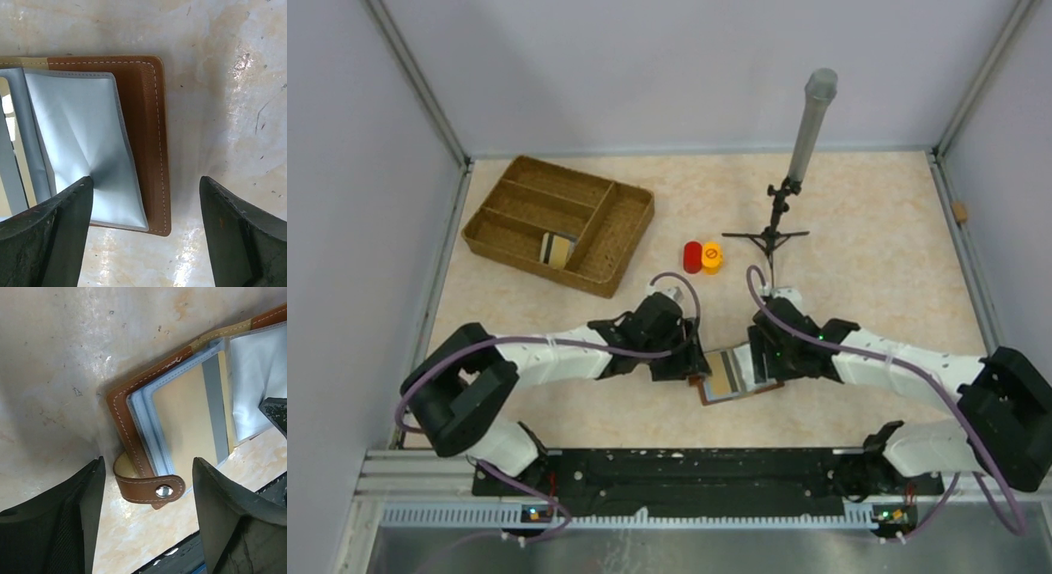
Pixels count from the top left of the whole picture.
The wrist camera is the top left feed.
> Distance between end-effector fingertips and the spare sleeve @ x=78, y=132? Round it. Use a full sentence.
The spare sleeve @ x=78, y=132 sits 5 centimeters from the gripper's fingertips.
